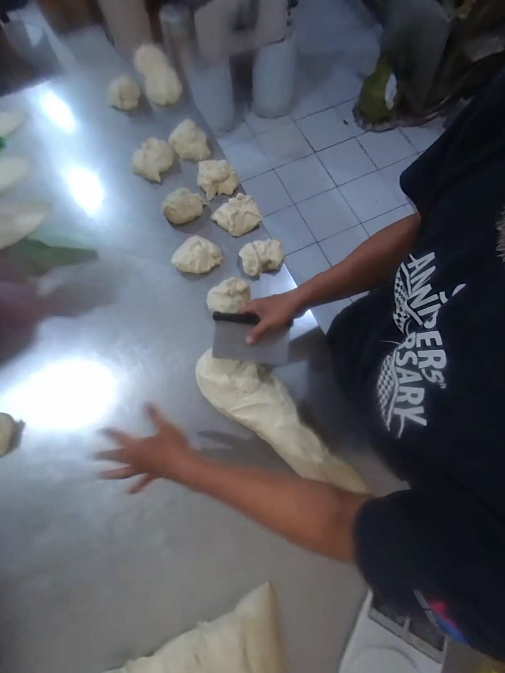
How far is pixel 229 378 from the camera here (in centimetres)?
59.3

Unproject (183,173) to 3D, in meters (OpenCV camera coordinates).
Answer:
(-0.200, -0.473, 0.815)

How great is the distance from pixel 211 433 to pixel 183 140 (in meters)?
0.81

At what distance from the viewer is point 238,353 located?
0.56 metres

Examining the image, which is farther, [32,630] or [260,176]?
[260,176]

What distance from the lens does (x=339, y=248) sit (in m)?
1.78

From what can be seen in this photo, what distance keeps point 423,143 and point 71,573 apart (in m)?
2.65

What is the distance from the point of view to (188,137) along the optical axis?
2.656ft

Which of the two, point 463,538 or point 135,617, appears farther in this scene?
point 135,617

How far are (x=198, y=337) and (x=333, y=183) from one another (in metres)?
1.65

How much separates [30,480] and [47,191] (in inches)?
31.30

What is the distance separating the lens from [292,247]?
1730mm

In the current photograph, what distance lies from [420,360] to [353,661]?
1.975 feet

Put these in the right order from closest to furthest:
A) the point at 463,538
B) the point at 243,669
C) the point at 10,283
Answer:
the point at 463,538 < the point at 243,669 < the point at 10,283

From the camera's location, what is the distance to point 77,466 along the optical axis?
2.067 feet

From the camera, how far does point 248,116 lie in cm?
201.1

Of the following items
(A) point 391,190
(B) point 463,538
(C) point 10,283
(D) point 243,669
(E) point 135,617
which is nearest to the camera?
(B) point 463,538

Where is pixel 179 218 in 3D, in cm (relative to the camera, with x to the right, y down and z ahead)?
(-19.5, -31.7, 75.1)

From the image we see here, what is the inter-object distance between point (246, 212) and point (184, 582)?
841 mm

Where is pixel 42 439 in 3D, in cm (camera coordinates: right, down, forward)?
(-48.4, 23.8, 64.8)

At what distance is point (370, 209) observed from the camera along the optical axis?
176.4 centimetres

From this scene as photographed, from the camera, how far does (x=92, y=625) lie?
1.775 ft

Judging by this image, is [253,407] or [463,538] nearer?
[463,538]
